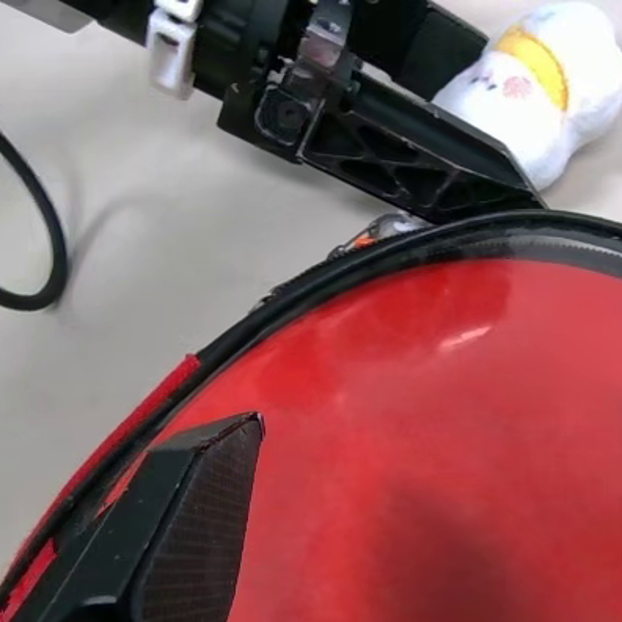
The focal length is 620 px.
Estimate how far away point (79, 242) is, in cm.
21.0
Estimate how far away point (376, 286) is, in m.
0.164
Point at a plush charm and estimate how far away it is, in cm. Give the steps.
Position in the image: (547, 85)
Edge pixels: (498, 37), (597, 136)
Span in pixels = sqrt((597 - 498)^2 + (136 - 37)^2) = 140 px
Real span ≈ 4.5 cm
Depth = focal length * real span / span in pixels = 620 * 4.5 / 140 = 19.9 cm
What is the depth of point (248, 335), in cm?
17.1
